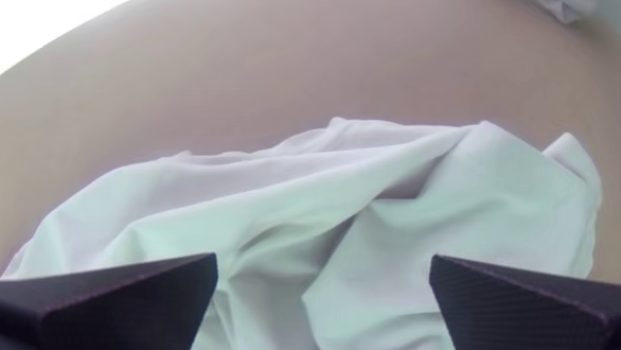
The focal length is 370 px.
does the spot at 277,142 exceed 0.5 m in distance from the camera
no
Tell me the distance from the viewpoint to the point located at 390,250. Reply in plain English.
I'd estimate 0.191 m.
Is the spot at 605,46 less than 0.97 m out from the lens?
yes
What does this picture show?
A crumpled pale cloth lies on a plain surface in front of a gripper, with a bit of something whitish at the top right corner.
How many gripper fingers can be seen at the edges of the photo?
There are two gripper fingers.
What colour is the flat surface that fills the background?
Tan or light brown
